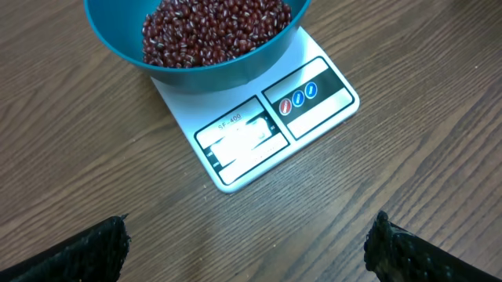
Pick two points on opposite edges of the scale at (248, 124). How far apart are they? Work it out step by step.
Real span ≈ 15.2 cm
Edges: (187, 139), (325, 52)
Span in pixels = √((325 - 187)² + (139 - 52)²) = 163 px
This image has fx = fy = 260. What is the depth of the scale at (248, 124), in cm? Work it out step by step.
Depth = focal length · real span / span in pixels = 260 · 15.2 / 163 = 24.2 cm
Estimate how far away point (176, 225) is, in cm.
22.6
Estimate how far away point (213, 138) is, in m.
0.229
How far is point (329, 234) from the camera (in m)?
0.214
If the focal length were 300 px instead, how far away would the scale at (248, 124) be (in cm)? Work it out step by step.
Depth = focal length · real span / span in pixels = 300 · 15.2 / 163 = 28.0 cm
